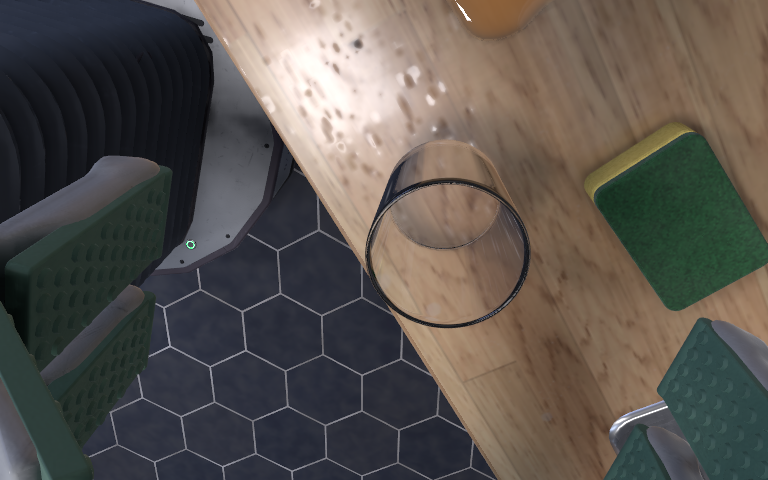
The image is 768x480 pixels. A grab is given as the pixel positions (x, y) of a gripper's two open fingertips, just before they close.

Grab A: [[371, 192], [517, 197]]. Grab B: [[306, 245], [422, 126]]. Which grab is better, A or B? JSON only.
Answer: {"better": "A", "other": "slips"}

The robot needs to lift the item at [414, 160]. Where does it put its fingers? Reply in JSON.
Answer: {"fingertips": [[371, 198], [517, 189]]}

